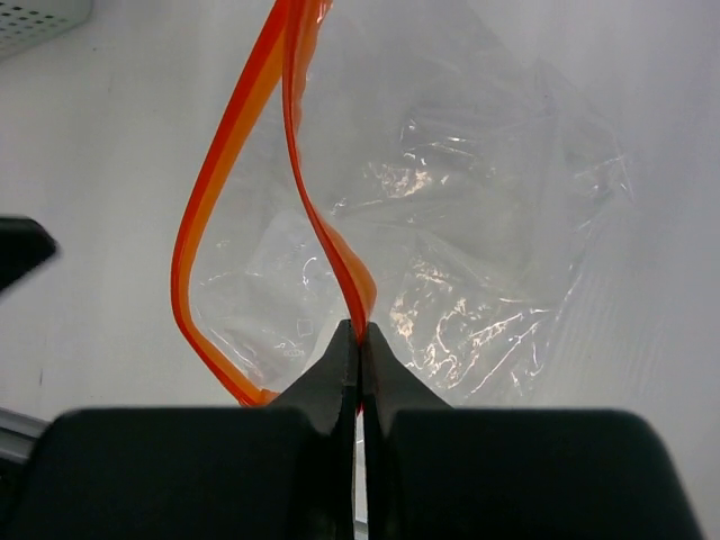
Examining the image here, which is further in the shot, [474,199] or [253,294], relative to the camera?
[253,294]

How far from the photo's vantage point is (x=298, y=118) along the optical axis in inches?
13.04

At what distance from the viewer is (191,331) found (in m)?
0.364

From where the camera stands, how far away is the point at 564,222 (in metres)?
0.301

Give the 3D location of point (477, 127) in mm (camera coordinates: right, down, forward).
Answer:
(79, -103, 306)

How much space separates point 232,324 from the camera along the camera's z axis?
0.358 meters

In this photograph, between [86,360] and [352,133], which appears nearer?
[352,133]

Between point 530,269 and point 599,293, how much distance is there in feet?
0.158

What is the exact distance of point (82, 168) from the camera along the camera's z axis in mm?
377

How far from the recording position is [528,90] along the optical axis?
0.975ft

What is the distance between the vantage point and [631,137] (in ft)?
0.941

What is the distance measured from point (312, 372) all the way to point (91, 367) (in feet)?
1.264

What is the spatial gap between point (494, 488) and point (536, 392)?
316 millimetres

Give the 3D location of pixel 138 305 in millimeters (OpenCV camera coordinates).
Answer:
(-195, 26, 379)

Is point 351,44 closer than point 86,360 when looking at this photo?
Yes

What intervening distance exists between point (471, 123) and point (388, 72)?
0.070 meters

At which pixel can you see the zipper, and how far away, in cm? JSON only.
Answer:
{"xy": [200, 231], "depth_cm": 35.9}

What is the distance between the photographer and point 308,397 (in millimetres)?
84
